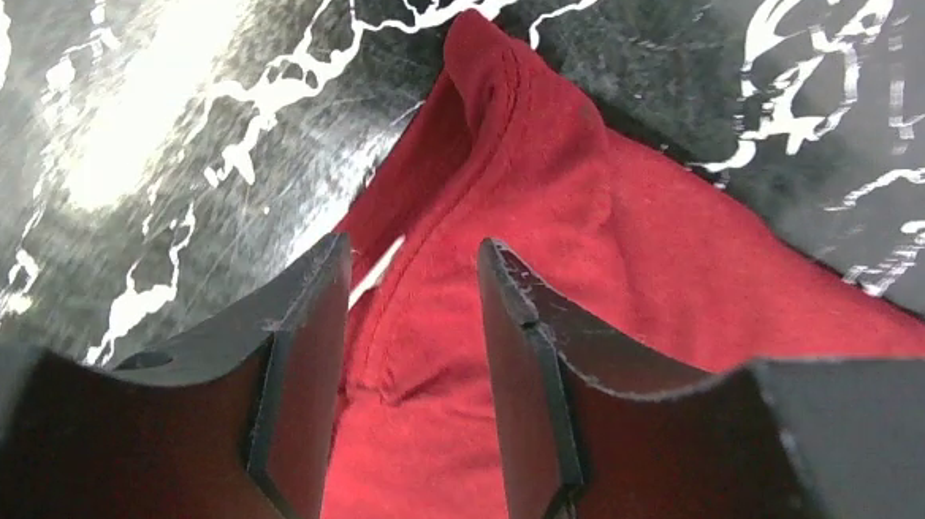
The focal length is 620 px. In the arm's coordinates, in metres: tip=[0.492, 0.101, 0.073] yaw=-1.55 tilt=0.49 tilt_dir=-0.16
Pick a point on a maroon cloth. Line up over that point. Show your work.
Maroon cloth: pixel (509, 157)
Going straight down, the gripper lands at: (400, 173)
Offset right in the picture: about 0.030 m
Offset up in the picture: about 0.010 m
Picture right, in the arm's axes = (cos(yaw), sin(yaw)) = (cos(-1.55), sin(-1.55)) = (0.021, -1.000)
Picture up, in the arm's axes = (-sin(yaw), cos(yaw)) = (1.000, 0.021)
Move = offset right * picture right + offset up * picture up = 0.030 * (0.021, -1.000) + 0.010 * (1.000, 0.021) = (0.011, -0.030) m
Target = tip + move = (0.492, 0.101) + (0.011, -0.030) = (0.503, 0.071) m
Distance to move = sqrt(0.011^2 + (-0.030)^2) = 0.032 m
Lined up before moving (within 0.02 m)? 0.032 >= 0.02, so no
